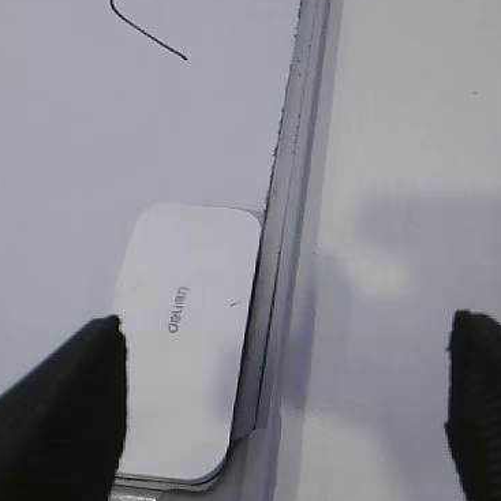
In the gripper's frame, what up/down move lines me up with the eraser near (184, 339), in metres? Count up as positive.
-0.092
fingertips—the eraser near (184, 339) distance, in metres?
0.173
